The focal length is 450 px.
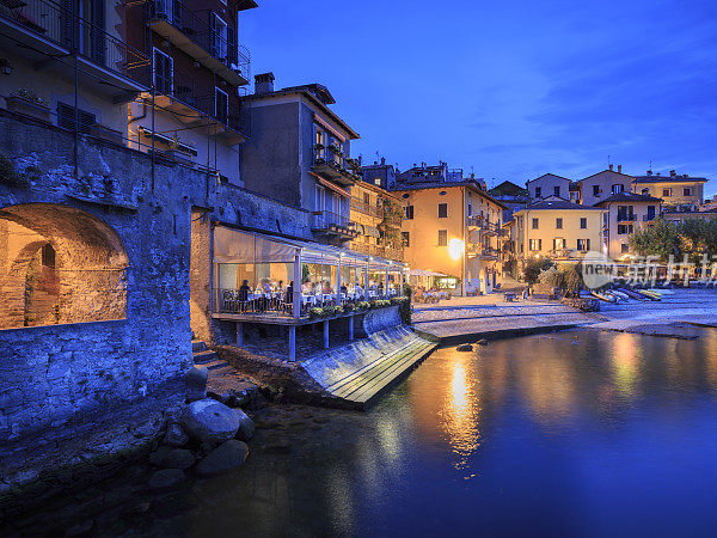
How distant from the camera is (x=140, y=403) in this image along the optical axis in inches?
461

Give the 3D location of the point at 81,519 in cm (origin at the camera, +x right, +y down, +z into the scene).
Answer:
(-491, 446, 810)

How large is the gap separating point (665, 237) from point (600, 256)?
6402 mm

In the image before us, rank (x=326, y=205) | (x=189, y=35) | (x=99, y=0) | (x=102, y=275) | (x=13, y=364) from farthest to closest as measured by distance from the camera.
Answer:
(x=326, y=205) > (x=189, y=35) > (x=99, y=0) > (x=102, y=275) > (x=13, y=364)

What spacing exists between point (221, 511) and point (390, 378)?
30.8ft

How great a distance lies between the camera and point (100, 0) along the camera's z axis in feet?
46.8

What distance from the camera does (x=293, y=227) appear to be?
21.8m

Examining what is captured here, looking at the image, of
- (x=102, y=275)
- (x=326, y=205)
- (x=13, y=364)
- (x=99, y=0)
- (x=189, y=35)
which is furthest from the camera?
(x=326, y=205)

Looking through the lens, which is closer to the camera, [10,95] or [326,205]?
[10,95]

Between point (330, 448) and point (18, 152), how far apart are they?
30.7 feet

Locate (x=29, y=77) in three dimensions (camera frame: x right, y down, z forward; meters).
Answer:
(-9.12, -5.32, 12.66)

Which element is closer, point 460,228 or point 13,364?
point 13,364

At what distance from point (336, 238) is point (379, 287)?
504 centimetres

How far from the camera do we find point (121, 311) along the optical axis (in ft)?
38.6

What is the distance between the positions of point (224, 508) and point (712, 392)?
1782 cm

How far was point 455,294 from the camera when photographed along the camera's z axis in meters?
41.0

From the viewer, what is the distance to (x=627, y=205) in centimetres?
5598

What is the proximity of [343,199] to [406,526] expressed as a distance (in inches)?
921

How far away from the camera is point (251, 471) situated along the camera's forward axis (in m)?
9.96

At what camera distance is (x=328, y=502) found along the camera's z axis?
8.90 meters

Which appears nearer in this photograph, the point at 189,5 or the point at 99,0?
the point at 99,0

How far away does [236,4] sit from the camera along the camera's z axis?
67.9 feet

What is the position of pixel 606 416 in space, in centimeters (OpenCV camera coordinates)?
(789, 469, 1405)
